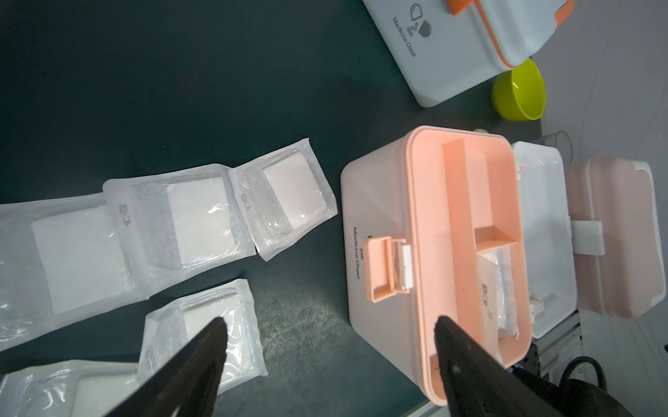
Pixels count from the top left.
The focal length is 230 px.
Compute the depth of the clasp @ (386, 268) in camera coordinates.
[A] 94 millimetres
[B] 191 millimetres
B
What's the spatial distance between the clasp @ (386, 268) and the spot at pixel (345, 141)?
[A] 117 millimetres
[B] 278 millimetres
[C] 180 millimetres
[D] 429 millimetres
C
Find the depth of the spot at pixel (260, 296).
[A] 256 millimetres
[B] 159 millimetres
A
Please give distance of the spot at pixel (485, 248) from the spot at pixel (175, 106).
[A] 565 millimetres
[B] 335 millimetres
B
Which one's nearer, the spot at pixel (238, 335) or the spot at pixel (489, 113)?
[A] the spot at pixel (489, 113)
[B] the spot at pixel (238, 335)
B
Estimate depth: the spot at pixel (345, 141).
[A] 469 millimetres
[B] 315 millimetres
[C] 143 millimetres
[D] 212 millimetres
B
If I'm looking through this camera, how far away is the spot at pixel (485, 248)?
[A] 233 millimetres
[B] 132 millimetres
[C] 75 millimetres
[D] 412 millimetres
A
